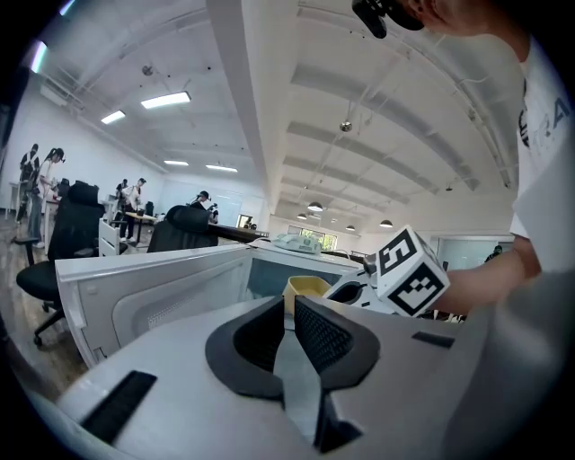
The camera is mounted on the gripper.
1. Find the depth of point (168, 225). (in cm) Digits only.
75.7
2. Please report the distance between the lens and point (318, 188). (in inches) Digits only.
227.8
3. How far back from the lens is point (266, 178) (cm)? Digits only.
286.3
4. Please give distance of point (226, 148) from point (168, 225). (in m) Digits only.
4.962
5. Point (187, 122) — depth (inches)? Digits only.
116.3
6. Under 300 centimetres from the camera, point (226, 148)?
no
